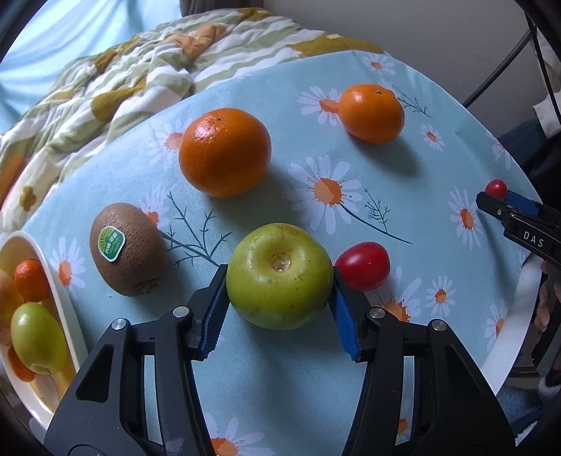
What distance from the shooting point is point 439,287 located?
0.139 meters

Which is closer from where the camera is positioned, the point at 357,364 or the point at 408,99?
the point at 357,364

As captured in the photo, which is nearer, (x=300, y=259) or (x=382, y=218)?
(x=300, y=259)

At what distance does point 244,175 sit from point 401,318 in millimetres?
143

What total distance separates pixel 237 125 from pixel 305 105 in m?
0.106

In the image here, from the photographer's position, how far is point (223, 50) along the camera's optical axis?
504 mm

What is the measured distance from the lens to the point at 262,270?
0.298 feet

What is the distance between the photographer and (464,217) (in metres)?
0.163

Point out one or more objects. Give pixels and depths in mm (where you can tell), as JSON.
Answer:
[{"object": "daisy tablecloth", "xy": [353, 175], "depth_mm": 163}, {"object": "kiwi", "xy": [127, 248], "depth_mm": 96}, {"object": "white bowl", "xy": [64, 310]}, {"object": "green apple", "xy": [280, 276], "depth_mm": 89}, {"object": "quilted blanket", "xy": [139, 78], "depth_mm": 429}, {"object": "red cherry tomato", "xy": [362, 266], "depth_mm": 116}]

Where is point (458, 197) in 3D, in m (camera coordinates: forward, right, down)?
(0.170, 0.183, -0.028)

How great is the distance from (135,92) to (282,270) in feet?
1.844

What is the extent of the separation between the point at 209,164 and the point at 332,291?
9.1 cm

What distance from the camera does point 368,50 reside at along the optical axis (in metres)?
0.367

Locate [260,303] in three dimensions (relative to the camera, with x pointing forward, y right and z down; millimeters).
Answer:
(87, -8, 31)

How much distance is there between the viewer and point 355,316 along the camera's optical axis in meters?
0.076

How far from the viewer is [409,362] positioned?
0.120 m

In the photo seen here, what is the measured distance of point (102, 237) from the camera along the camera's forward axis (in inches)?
3.74

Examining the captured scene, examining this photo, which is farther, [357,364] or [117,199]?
[117,199]
